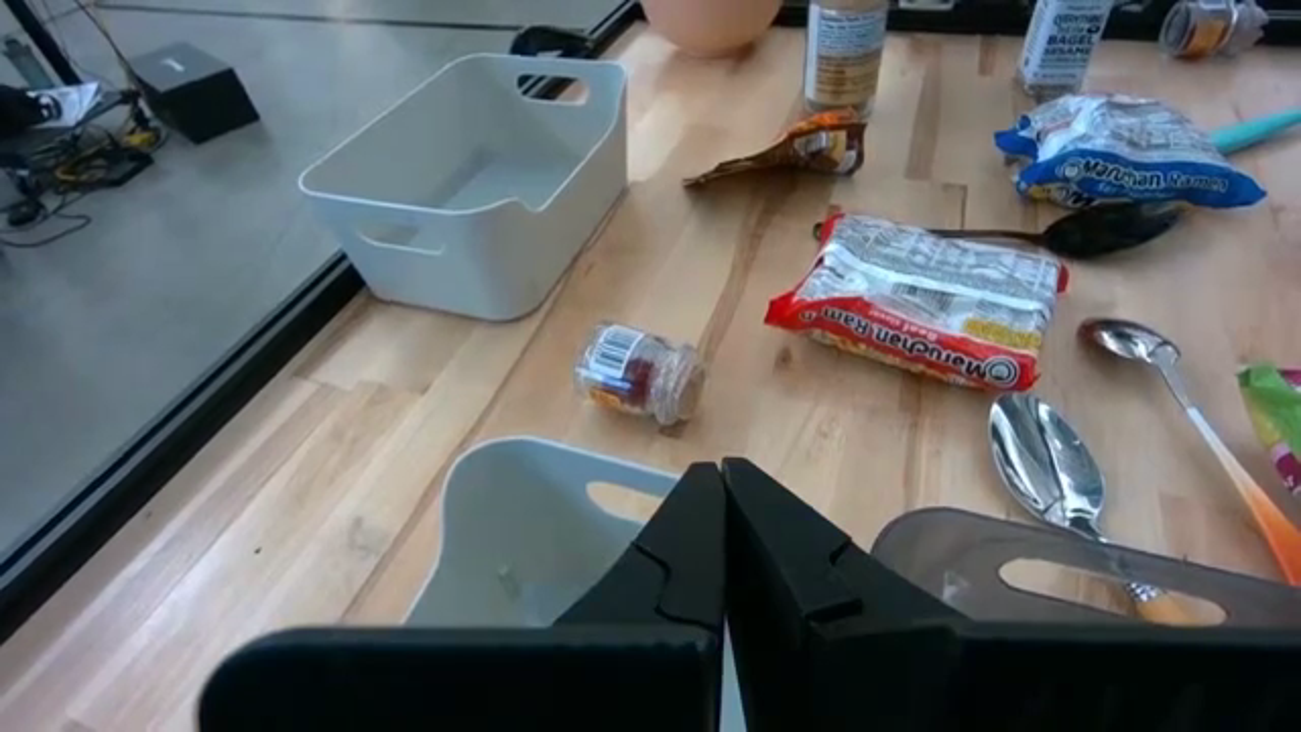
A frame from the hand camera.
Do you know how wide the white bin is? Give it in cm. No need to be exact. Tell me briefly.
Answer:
About 21 cm, judging by the image.
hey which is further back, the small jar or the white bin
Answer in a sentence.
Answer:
It would be the white bin.
